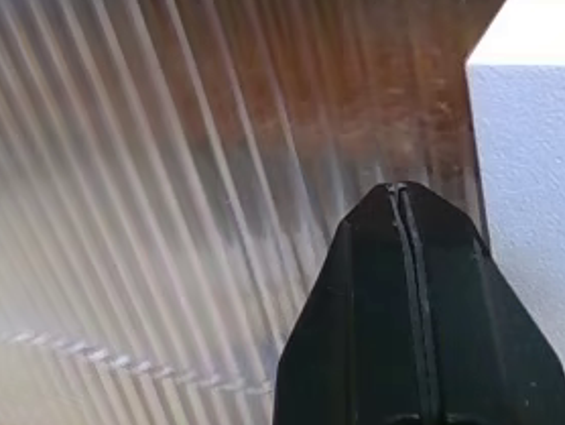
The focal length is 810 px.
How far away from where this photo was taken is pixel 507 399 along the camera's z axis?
7.0 centimetres

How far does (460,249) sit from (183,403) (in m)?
0.206

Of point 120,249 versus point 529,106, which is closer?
point 529,106

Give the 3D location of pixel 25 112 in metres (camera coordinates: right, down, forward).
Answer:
(-0.071, -0.028, 0.225)

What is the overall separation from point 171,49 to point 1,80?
6.9cm

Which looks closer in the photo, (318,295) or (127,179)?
(318,295)

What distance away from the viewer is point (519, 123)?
85 millimetres

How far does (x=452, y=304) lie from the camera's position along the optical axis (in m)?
0.080

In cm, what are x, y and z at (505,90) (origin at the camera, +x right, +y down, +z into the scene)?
(2.4, -1.3, 8.4)

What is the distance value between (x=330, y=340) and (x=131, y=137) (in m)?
0.138

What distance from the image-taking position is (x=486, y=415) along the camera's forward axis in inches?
2.72

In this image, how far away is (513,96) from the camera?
0.083 meters

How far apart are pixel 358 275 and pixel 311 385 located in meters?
0.015

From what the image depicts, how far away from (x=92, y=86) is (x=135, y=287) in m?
0.072

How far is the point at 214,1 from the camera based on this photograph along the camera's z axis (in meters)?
0.162

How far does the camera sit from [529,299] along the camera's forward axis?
0.097 metres

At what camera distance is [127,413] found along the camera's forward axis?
11.92 inches

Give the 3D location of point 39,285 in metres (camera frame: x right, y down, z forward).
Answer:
(-0.081, 0.024, 0.276)

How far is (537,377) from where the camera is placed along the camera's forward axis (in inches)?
2.88

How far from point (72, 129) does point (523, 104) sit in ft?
0.517
